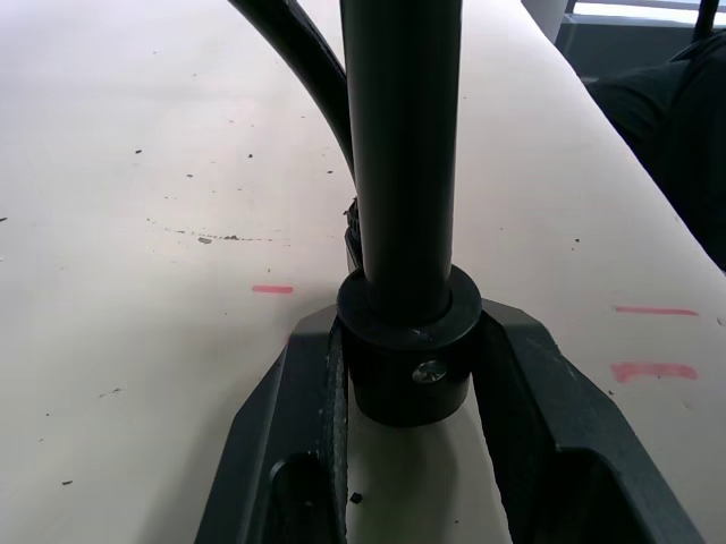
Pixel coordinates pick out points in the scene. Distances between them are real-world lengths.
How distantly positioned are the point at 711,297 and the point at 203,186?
0.17 m

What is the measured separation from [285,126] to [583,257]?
0.414 feet

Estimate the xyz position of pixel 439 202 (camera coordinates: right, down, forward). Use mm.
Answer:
(12, -11, 69)

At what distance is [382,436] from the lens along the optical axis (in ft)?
0.32

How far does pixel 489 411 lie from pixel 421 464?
2.3 centimetres

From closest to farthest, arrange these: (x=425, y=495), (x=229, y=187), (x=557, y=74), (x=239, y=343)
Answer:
1. (x=425, y=495)
2. (x=239, y=343)
3. (x=229, y=187)
4. (x=557, y=74)

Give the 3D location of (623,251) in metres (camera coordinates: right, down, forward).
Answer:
(0.086, -0.007, 0.146)

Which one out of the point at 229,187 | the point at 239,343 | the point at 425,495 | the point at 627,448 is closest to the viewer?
the point at 627,448

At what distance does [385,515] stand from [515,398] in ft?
0.13

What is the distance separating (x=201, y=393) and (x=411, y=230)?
65mm

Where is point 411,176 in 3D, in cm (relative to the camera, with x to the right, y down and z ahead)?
(0.7, -1.4, 6.5)

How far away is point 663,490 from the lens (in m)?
0.06

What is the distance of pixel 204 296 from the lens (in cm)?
12.4

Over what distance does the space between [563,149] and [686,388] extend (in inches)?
4.62

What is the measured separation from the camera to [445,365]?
3.11 inches

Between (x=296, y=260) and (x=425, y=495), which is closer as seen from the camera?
(x=425, y=495)

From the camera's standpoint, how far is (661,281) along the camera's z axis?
136 mm

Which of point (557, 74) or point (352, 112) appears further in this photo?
point (557, 74)

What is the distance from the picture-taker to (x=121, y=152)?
6.76 inches

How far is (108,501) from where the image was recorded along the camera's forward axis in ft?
0.28

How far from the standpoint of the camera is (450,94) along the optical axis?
0.206ft

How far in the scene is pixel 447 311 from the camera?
0.269 feet

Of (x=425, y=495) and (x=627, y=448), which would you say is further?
(x=425, y=495)
